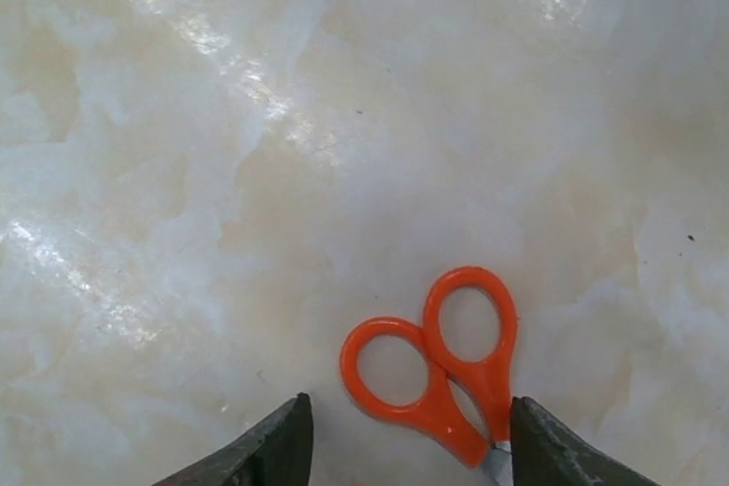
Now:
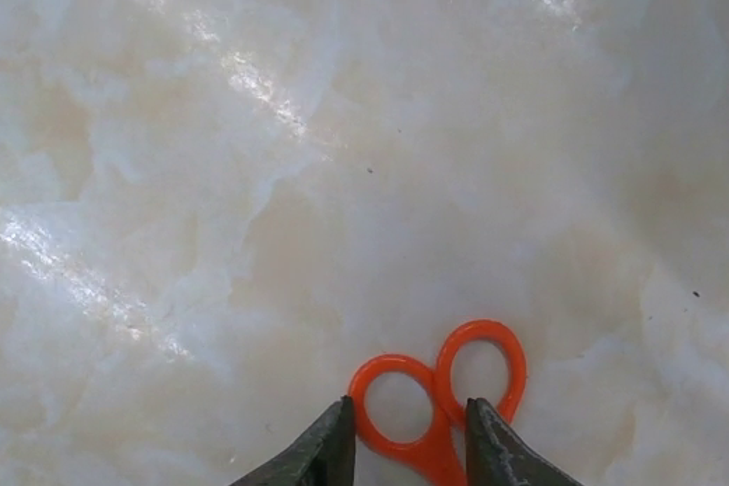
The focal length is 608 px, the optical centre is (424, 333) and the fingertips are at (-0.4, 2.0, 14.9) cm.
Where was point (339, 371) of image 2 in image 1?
[331, 316]
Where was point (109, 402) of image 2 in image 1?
[99, 348]
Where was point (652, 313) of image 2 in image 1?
[647, 257]
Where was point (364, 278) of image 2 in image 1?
[354, 221]
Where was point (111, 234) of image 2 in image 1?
[99, 176]
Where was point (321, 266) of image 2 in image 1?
[312, 208]
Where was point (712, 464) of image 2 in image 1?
[711, 413]
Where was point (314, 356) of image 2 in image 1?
[305, 301]
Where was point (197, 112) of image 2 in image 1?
[185, 50]
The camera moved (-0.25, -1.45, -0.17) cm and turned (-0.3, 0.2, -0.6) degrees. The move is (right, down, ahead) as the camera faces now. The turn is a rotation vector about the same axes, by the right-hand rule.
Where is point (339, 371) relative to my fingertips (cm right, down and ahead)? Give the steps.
Same point in image 1: (331, 316)
Lens distortion: small
Corrected for the turn = (331, 316) rotated by (0.3, -0.2, 0.6) degrees = (329, 312)
Parallax in y = 312 - 371 = -59 px
Pixels from centre = 312 - 333 = -21 px
Depth = (focal length * move down - pixels from centre * move ahead) / parallax = (608 * (-1.45) - (-21) * (-0.17)) / (-59) = (-881.6 - 3.57) / (-59) = -885.17 / (-59) = 15.0 cm
Right of the camera = (x - centre x) * depth / focal length = (339 - 424) * 15.0 / 608 = -2.1 cm
Down from the camera = (y - centre y) * depth / focal length = (371 - 333) * 15.0 / 608 = 0.9 cm
Offset = (right, down, depth) - fingertips = (-2.1, 0.9, 15.0) - (-0.4, 2.0, 14.9) = (-1.7, -1.1, 0.1) cm
Between the fingers? maybe
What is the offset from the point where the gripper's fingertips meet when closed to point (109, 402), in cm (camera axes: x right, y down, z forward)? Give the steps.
Same point in image 1: (99, 348)
Lens distortion: small
Corrected for the turn = (99, 348) rotated by (0.3, -0.2, 0.6) degrees = (96, 341)
Parallax in y = 341 - 402 = -61 px
Pixels from centre = 341 - 333 = 8 px
Depth = (focal length * move down - pixels from centre * move ahead) / parallax = (608 * (-1.45) - 8 * (-0.17)) / (-61) = (-881.6 - (-1.36)) / (-61) = -880.24 / (-61) = 14.4 cm
Right of the camera = (x - centre x) * depth / focal length = (109 - 424) * 14.4 / 608 = -7.5 cm
Down from the camera = (y - centre y) * depth / focal length = (402 - 333) * 14.4 / 608 = 1.6 cm
Offset = (right, down, depth) - fingertips = (-7.5, 1.6, 14.4) - (-0.4, 2.0, 14.9) = (-7.1, -0.4, -0.5) cm
Between the fingers? no
